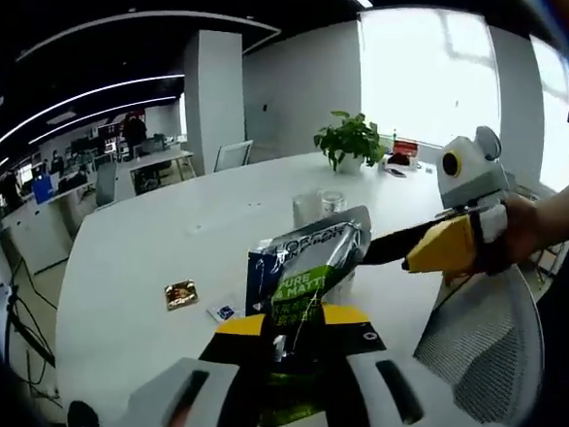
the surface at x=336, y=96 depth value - 241.2 cm.
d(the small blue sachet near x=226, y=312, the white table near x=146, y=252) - 31.4 cm.
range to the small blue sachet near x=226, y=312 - 30.6 cm.
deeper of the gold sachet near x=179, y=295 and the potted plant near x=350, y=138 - The potted plant.
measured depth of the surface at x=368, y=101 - 218.3 cm.
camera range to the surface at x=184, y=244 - 49.4 cm.
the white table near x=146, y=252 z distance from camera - 45.2 cm.
